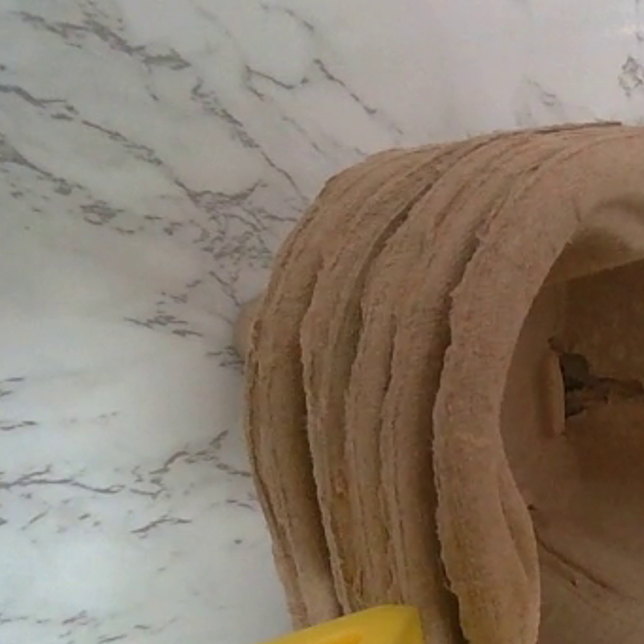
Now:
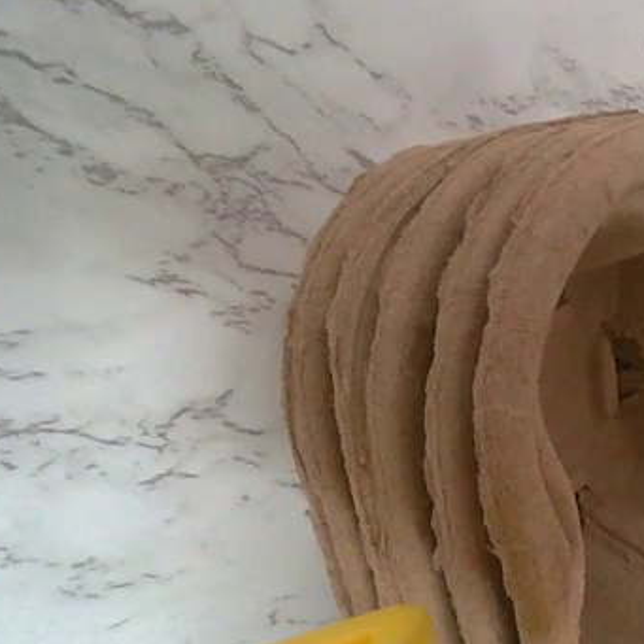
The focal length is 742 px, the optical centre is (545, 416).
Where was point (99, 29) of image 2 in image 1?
[99, 63]
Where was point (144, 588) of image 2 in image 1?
[135, 640]
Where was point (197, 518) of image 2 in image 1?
[189, 564]
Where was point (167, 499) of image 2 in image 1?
[159, 547]
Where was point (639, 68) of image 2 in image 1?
[612, 103]
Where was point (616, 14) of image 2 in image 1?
[593, 50]
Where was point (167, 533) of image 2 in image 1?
[159, 582]
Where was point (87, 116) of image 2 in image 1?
[86, 153]
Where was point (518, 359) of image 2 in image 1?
moved
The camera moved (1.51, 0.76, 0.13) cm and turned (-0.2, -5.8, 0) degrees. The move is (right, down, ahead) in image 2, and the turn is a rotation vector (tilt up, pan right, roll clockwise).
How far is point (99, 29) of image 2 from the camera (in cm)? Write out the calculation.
Match in image 1: (99, 63)
Lens distortion: too large to triangulate
Depth ≈ 12.0 cm
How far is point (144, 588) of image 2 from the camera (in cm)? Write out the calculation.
Match in image 1: (135, 640)
Lens distortion: small
Corrected for the turn = (135, 640) rotated by (0.2, 5.8, 0) degrees = (229, 626)
Parallax in x = 229 - 144 = 85 px
Pixels from centre = 229 - 545 = -316 px
Depth = (focal length × move right - pixels from centre × move ahead) / parallax = (742 × 1.51 - (-316) × 0.13) / 85 = (1120.42 - (-41.08)) / 85 = 1161.5 / 85 = 13.7 cm
